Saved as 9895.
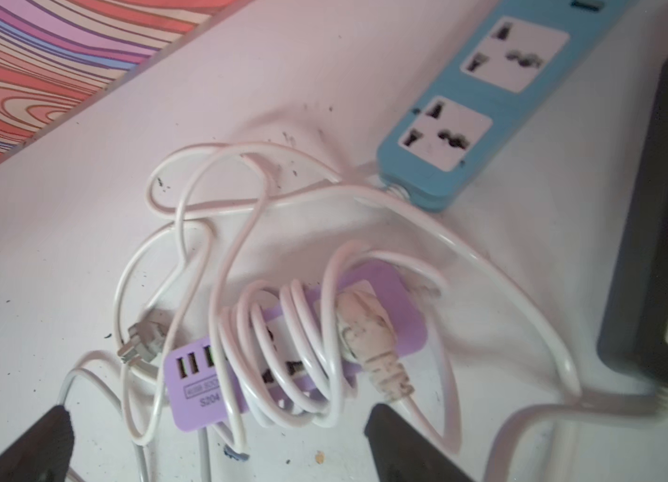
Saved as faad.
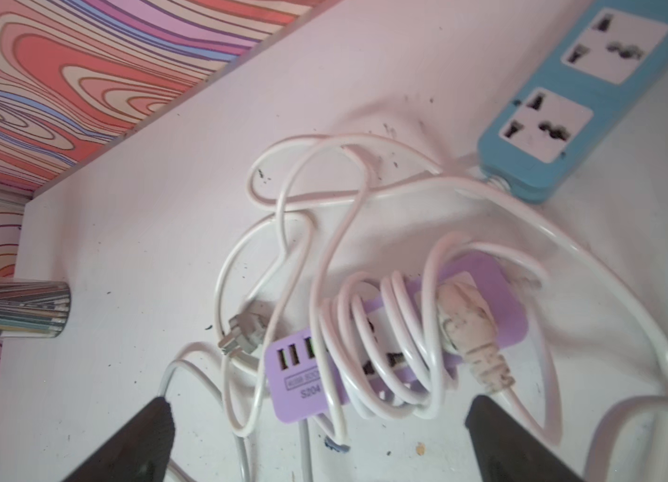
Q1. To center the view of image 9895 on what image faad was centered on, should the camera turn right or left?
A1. left

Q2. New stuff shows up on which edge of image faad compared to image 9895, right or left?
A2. left

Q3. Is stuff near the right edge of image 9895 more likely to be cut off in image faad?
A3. yes

